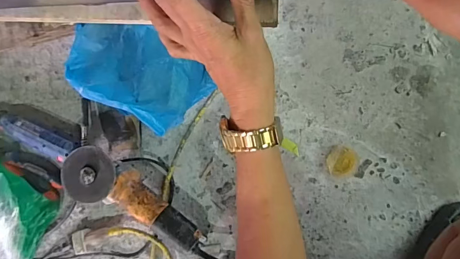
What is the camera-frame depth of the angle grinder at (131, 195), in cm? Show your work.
Edges: (63, 161), (198, 243)
Physical span parallel to the image plane ≈ 30.8 cm
Apparent span = sqrt((198 - 63)^2 + (243 - 161)^2) = 158 px
Focal length ≈ 360 px
Distance = focal length * physical span / apparent span = 360 * 30.8 / 158 = 70.2 cm
